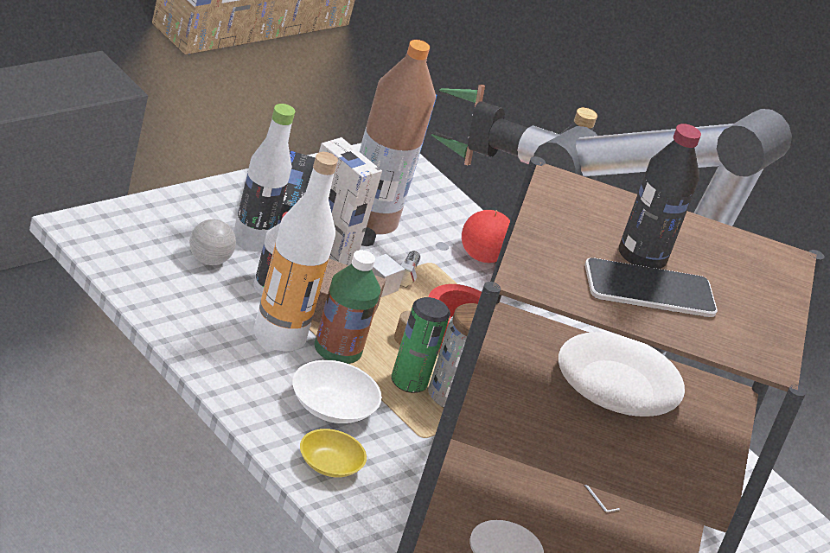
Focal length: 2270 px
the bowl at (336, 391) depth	3.1 m.
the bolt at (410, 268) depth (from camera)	3.3 m.
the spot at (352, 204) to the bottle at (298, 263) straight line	0.2 m.
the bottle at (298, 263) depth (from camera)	3.1 m.
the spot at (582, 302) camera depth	2.6 m.
